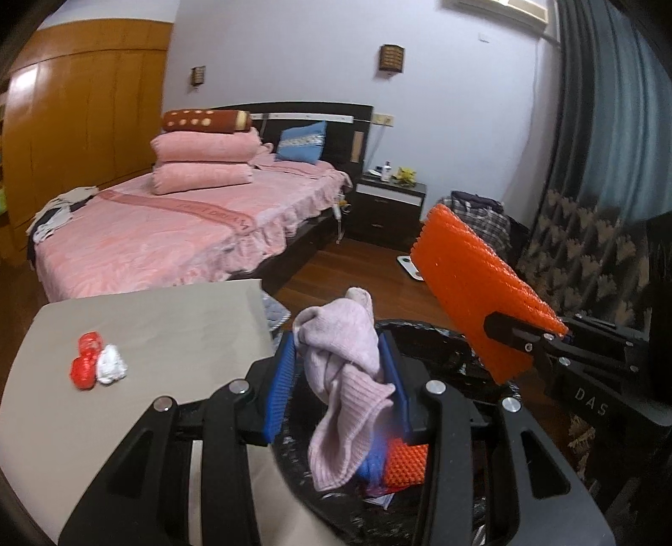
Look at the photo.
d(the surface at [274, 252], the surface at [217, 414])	107.6 centimetres
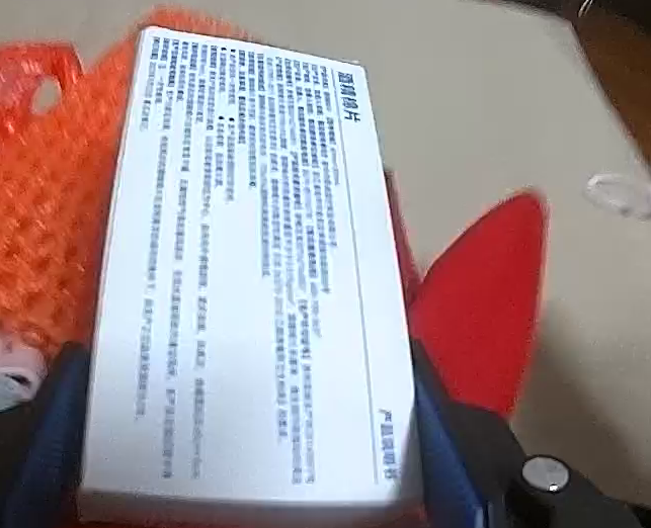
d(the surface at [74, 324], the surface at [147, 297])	5.1 centimetres
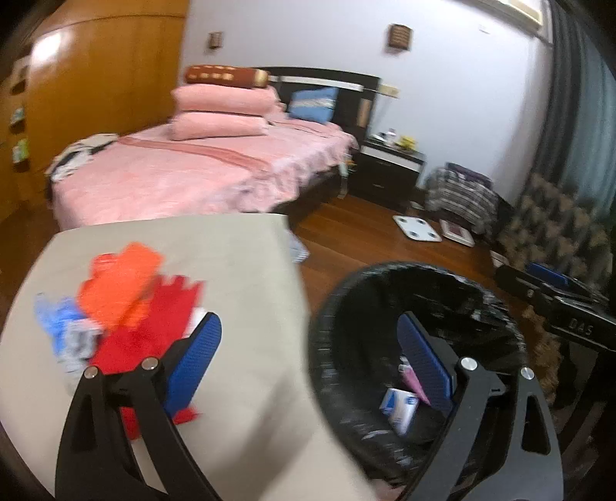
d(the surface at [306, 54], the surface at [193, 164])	180.9 centimetres
